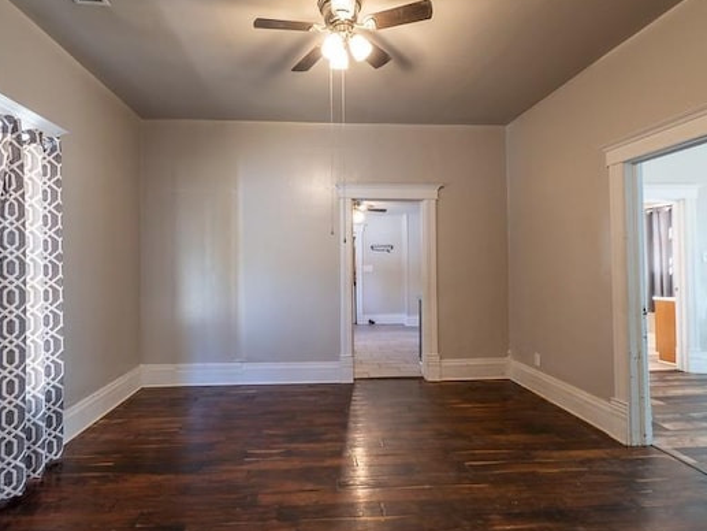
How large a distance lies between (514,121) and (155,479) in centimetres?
457

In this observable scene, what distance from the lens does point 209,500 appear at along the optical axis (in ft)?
7.32

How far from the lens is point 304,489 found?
235cm

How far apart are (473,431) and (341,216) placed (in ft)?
8.15

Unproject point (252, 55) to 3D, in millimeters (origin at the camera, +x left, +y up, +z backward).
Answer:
(740, 1531, -2950)

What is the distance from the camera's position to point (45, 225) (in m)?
2.47

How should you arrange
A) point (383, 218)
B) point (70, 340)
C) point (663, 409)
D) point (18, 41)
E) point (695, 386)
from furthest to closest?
point (383, 218) → point (695, 386) → point (663, 409) → point (70, 340) → point (18, 41)

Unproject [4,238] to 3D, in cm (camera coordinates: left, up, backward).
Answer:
(191, 15, -216)

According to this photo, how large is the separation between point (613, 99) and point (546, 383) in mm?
2508

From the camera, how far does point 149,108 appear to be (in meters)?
3.95

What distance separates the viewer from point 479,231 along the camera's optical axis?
15.5ft

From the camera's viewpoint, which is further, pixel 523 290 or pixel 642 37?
pixel 523 290

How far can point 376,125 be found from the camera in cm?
455

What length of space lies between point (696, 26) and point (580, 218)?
1446mm

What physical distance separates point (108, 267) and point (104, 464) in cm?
168

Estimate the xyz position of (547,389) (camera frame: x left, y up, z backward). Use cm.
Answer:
(-182, -116, -398)

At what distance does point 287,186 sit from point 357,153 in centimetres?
85

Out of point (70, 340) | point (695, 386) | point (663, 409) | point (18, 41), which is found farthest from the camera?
point (695, 386)

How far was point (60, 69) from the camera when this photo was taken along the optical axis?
2.80m

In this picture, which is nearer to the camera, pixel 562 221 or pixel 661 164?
pixel 562 221

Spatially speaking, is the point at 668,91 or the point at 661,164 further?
the point at 661,164

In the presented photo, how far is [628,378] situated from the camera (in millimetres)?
3021

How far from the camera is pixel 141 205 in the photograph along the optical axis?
14.0ft
